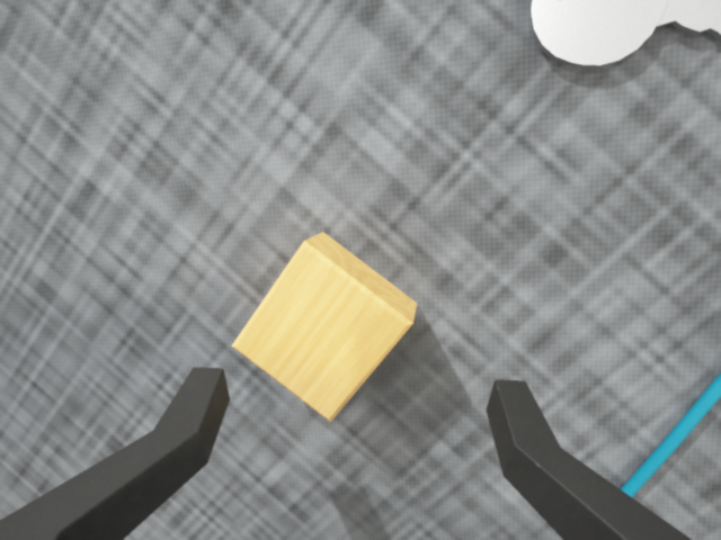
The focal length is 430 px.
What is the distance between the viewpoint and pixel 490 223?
10.6 centimetres

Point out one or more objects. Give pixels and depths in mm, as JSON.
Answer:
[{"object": "block", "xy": [326, 325], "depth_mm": 101}]

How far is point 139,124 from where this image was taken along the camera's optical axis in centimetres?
11.8

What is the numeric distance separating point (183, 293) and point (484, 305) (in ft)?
0.283

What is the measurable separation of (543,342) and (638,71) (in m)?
0.066

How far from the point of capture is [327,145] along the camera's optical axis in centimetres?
11.0

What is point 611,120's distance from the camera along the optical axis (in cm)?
9.7

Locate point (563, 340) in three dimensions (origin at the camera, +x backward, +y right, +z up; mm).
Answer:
(-109, 52, -18)

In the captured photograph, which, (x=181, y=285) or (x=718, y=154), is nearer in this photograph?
(x=718, y=154)

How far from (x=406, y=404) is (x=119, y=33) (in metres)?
0.127

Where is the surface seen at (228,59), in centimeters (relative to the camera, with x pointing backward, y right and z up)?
(-11.0, -3.4, 5.4)

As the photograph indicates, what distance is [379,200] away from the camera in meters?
0.110

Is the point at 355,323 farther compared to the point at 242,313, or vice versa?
the point at 242,313

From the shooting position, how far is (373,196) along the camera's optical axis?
0.110 m

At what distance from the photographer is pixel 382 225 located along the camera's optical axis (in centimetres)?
11.1

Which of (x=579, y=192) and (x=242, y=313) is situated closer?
(x=579, y=192)

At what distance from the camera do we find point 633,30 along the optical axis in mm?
90

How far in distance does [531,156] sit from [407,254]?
1.49 inches
